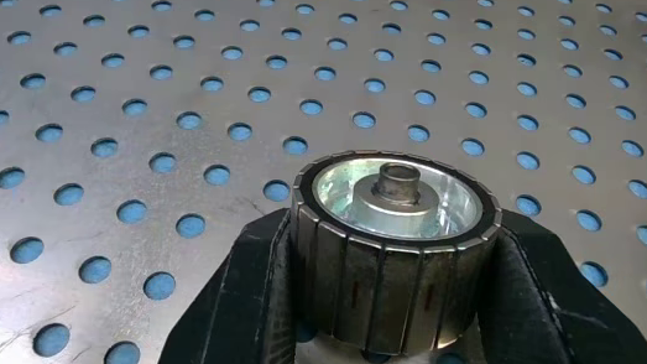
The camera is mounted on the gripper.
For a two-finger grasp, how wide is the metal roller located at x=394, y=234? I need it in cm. Approximately 3.2cm
